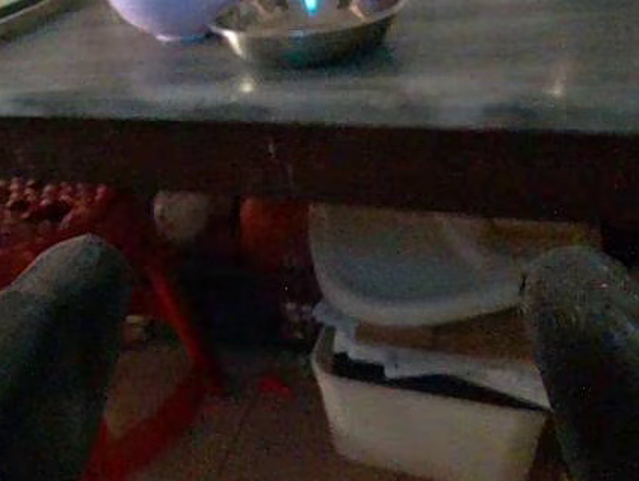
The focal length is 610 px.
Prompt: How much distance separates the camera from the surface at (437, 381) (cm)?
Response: It's 86.2 centimetres away.

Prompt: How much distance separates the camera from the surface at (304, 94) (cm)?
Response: It's 36.8 centimetres away.

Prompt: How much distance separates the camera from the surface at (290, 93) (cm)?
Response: It's 37.2 centimetres away.

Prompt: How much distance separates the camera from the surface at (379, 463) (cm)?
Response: It's 102.9 centimetres away.

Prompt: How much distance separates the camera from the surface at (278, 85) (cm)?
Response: It's 38.3 centimetres away.

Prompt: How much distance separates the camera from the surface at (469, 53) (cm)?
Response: It's 39.1 centimetres away.

